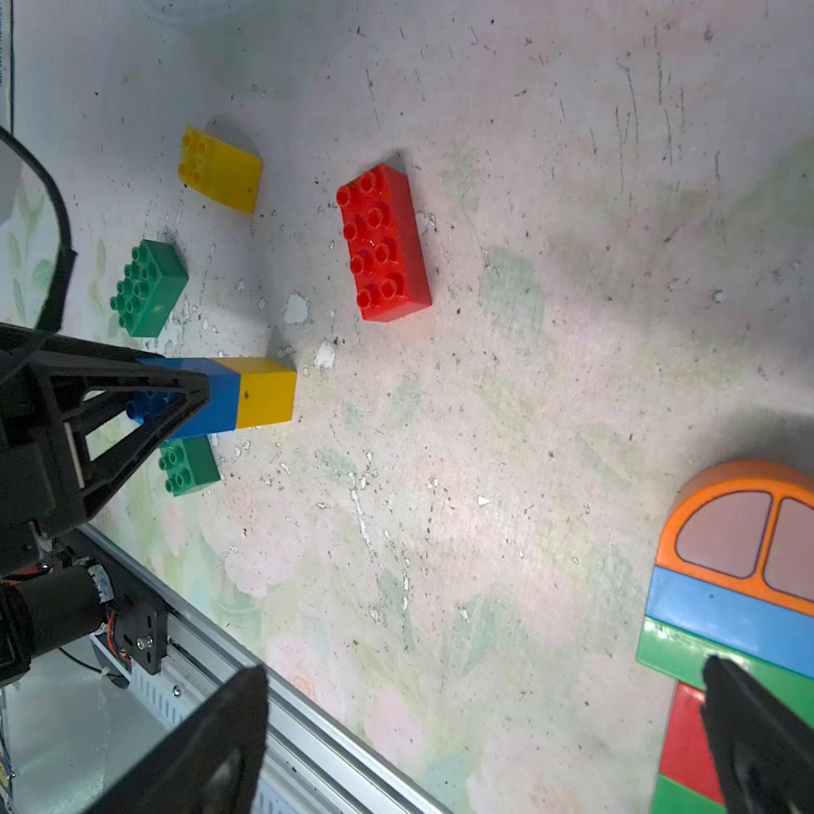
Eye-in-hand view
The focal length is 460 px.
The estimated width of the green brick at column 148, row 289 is 4.1 cm.
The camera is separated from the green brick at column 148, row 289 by 33.4 cm.
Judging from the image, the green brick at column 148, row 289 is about 7.1 cm long.
